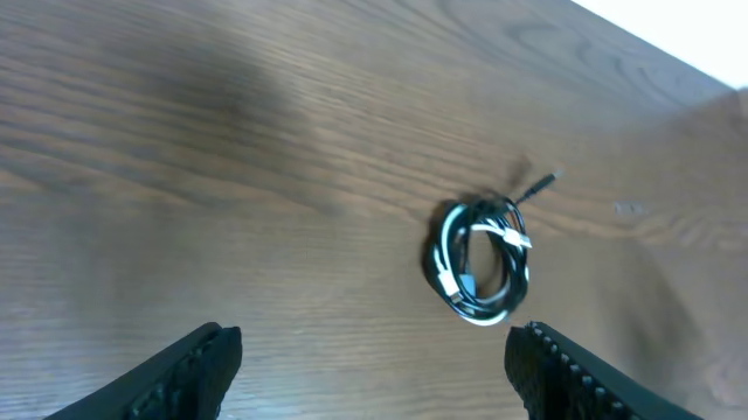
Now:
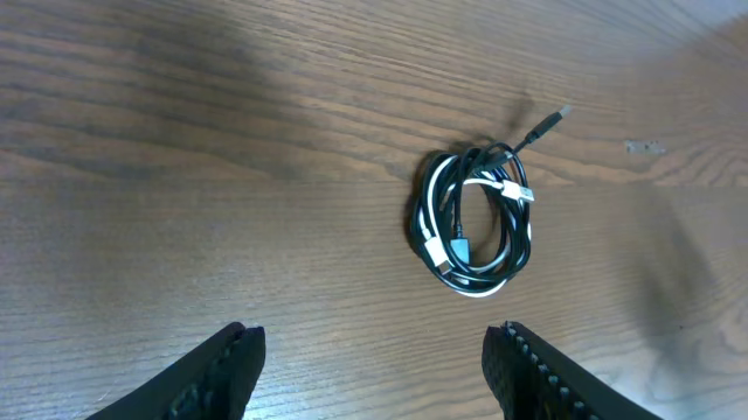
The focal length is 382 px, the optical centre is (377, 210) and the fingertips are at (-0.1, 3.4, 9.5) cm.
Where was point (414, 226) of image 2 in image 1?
[430, 261]
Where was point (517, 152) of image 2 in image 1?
[517, 205]
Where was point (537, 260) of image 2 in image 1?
[531, 301]
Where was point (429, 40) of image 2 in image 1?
[447, 111]
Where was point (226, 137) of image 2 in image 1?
[284, 178]
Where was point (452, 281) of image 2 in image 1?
[461, 309]
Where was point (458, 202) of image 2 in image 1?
[467, 244]
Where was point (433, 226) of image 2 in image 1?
[446, 262]
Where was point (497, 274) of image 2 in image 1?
[499, 307]
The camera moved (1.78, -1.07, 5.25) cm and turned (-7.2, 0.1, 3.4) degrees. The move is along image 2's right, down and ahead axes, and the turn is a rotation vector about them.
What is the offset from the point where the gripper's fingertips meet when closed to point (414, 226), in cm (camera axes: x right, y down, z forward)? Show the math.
Same point in image 1: (430, 261)
Lens distortion: small
Without the rotation = (430, 261) rotated by (7.2, -0.1, -3.4) degrees = (430, 210)
Disparity in x = 430 − 414 = 16 px
Pixels from centre = 430 − 377 = 53 px
Depth = (focal length × move right − pixels from centre × move ahead) ÷ disparity = (382 × 1.78 − 53 × 5.25) ÷ 16 = (679.96 − 278.25) ÷ 16 = 401.71 ÷ 16 = 25.1 cm
Right of the camera = (x − centre x) × depth ÷ focal length = (414 − 377) × 25.1 ÷ 382 = 2.4 cm
Down from the camera = (y − centre y) × depth ÷ focal length = (226 − 210) × 25.1 ÷ 382 = 1.1 cm
From the fingertips = (right, down, depth) − fingertips = (2.4, 1.1, 25.1) − (-0.1, 3.4, 9.5) = (2.5, -2.3, 15.6) cm
Between the fingers? no
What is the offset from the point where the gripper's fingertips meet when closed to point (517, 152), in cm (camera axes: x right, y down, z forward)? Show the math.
Same point in image 1: (517, 205)
Lens distortion: small
Without the rotation = (517, 205) rotated by (7.2, -0.1, -3.4) degrees = (516, 148)
Disparity in y = 148 − 152 = -4 px, too small to triangulate
Depth by eye ≈ 29.9 cm
Right of the camera = (x − centre x) × depth ÷ focal length = (517 − 377) × 29.9 ÷ 382 = 11.0 cm
Down from the camera = (y − centre y) × depth ÷ focal length = (152 − 210) × 29.9 ÷ 382 = -4.5 cm
From the fingertips = (right, down, depth) − fingertips = (11.0, -4.5, 29.9) − (-0.1, 3.4, 9.5) = (11.1, -7.9, 20.4) cm
Between the fingers? no
